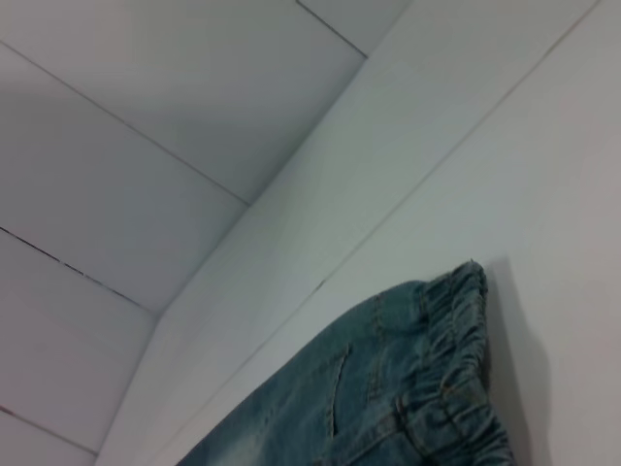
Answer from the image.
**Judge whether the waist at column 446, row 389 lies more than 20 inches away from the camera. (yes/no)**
no

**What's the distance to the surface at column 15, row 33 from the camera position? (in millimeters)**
1040 millimeters

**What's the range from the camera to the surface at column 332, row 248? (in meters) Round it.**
0.63 meters

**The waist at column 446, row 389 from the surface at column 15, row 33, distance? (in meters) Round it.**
1.06 meters

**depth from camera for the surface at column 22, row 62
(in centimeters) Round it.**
107 centimeters

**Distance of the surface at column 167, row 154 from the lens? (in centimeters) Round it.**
115 centimeters

